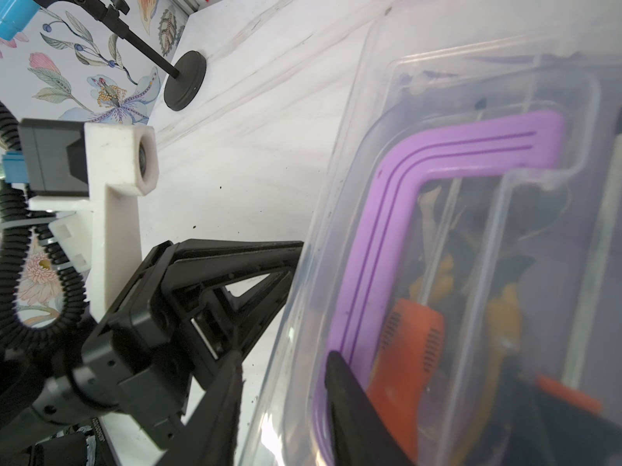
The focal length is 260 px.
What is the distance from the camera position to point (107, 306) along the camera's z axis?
114 mm

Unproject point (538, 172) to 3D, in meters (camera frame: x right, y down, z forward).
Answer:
(0.061, -0.016, 0.078)

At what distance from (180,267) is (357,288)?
0.092m

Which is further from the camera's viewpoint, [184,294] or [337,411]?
[184,294]

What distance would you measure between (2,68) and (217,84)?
0.375 metres

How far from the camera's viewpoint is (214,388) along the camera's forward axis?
0.242 feet

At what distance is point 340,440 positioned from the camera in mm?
80

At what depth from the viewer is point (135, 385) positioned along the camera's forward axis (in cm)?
10.5

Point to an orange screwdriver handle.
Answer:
(408, 343)

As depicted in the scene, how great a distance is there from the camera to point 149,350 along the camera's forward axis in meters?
0.111

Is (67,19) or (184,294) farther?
(67,19)

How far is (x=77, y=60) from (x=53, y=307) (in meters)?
0.498

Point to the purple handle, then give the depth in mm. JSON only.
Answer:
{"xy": [444, 149], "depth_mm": 91}

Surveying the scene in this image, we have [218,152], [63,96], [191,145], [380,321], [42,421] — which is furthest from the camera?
[63,96]

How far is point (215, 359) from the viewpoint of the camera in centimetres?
14.0

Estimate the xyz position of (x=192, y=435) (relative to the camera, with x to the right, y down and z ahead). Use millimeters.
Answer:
(-28, 44, 60)

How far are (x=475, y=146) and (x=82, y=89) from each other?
690 millimetres

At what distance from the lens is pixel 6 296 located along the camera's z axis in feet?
0.342

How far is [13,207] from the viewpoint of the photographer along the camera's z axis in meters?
0.107
